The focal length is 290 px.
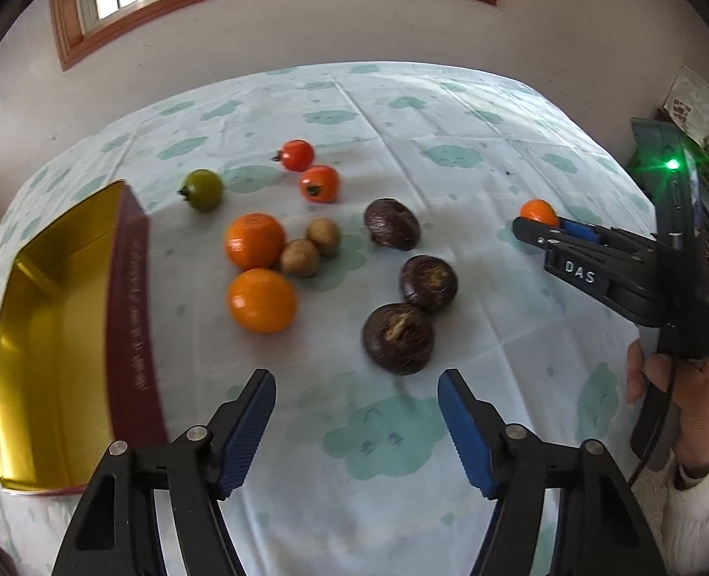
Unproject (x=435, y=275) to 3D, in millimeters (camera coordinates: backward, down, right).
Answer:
(-171, -8, 48)

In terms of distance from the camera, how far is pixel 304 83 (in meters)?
0.392

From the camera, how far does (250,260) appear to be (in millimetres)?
174

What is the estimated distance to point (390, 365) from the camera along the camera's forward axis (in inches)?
5.81

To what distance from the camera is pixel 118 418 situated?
0.094 m

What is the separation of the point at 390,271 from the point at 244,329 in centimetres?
10.2

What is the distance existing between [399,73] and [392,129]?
0.819 ft

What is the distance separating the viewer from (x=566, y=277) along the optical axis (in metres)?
0.132

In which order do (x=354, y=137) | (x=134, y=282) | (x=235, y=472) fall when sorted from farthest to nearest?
(x=354, y=137) → (x=134, y=282) → (x=235, y=472)

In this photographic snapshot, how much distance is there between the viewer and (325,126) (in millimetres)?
303

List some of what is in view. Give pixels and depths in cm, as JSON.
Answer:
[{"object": "gold-lined maroon tin", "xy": [125, 307], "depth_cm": 14.1}]

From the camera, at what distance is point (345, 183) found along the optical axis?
0.245 m

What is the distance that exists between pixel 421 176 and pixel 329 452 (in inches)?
9.32

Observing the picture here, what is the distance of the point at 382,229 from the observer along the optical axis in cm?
18.4

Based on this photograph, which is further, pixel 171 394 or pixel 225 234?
pixel 225 234

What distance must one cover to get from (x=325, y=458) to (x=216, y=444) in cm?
8.2

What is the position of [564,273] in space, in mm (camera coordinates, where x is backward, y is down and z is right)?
(-132, -9, 116)

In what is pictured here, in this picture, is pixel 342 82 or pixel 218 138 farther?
pixel 342 82
